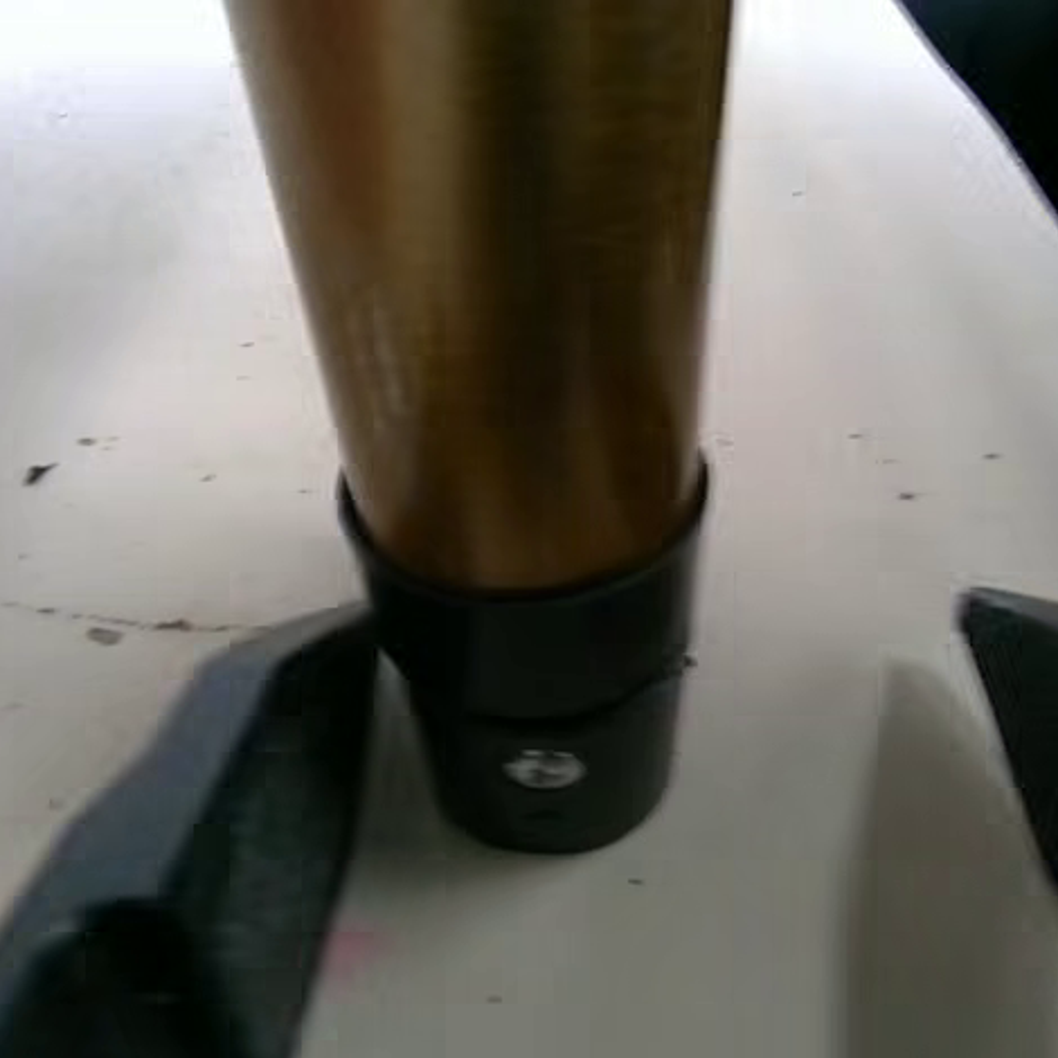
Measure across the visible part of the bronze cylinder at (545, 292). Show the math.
Physical size ≈ 2.9 cm
Edges: (302, 292), (703, 292)
Size in pixels = 703 − 302 = 401 px
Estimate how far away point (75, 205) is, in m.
0.21
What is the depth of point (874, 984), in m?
0.09
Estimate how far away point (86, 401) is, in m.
0.15
